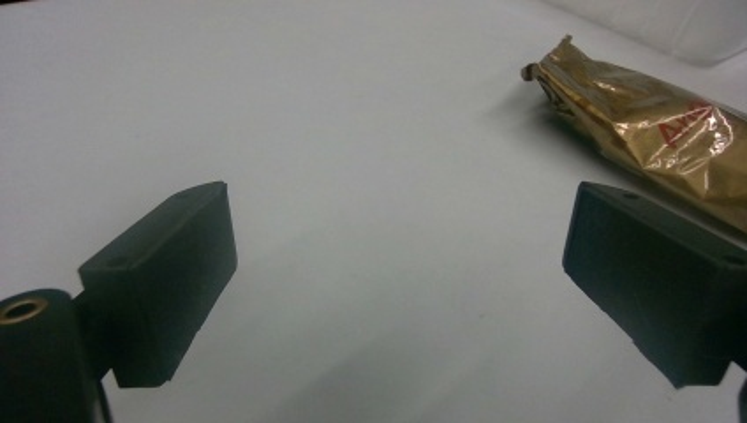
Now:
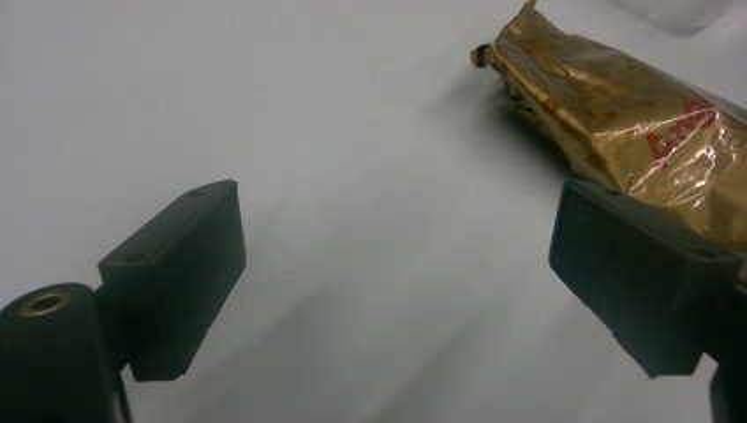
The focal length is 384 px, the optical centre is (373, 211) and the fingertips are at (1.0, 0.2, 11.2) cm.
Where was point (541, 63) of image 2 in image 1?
[575, 77]
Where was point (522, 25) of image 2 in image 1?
[560, 54]
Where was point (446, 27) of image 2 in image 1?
[498, 58]
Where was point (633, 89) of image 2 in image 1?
[649, 95]
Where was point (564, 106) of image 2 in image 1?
[593, 104]
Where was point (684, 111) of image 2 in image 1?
[689, 109]
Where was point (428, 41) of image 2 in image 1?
[485, 68]
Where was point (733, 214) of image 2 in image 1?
[730, 178]
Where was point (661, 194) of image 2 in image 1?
[671, 166]
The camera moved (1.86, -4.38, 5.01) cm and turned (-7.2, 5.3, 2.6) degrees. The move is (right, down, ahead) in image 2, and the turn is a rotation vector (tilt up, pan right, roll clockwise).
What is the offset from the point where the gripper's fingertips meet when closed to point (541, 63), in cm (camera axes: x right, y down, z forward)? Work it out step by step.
In image 1: (575, 77)
Lens distortion: small
Without the rotation = (575, 77) rotated by (7.2, -5.3, -2.6) degrees = (534, 19)
Parallax in y = 19 − 63 = -44 px
Pixels from centre = 19 − 211 = -192 px
Depth = (focal length × move down − pixels from centre × move ahead) / parallax = (384 × (-4.38) − (-192) × 5.01) / (-44) = (-1681.92 − (-961.92)) / (-44) = -720 / (-44) = 16.4 cm
Right of the camera = (x − centre x) × depth / focal length = (541 − 373) × 16.4 / 384 = 7.2 cm
Down from the camera = (y − centre y) × depth / focal length = (63 − 211) × 16.4 / 384 = -6.3 cm
From the fingertips = (right, down, depth) − fingertips = (7.2, -6.3, 16.4) − (1.0, 0.2, 11.2) = (6.2, -6.5, 5.2) cm
Would the fingertips close on that exact spot? no
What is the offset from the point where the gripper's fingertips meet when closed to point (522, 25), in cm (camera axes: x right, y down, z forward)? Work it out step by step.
In image 1: (560, 54)
Lens distortion: small
Without the rotation = (560, 54) rotated by (7.2, -5.3, -2.6) degrees = (519, -6)
Parallax in y = -6 − 25 = -31 px
Pixels from centre = -6 − 211 = -217 px
Depth = (focal length × move down − pixels from centre × move ahead) / parallax = (384 × (-4.38) − (-217) × 5.01) / (-31) = (-1681.92 − (-1087.17)) / (-31) = -594.75 / (-31) = 19.2 cm
Right of the camera = (x − centre x) × depth / focal length = (522 − 373) × 19.2 / 384 = 7.4 cm
Down from the camera = (y − centre y) × depth / focal length = (25 − 211) × 19.2 / 384 = -9.3 cm
From the fingertips = (right, down, depth) − fingertips = (7.4, -9.3, 19.2) − (1.0, 0.2, 11.2) = (6.4, -9.5, 8.0) cm
Would the fingertips close on that exact spot? no
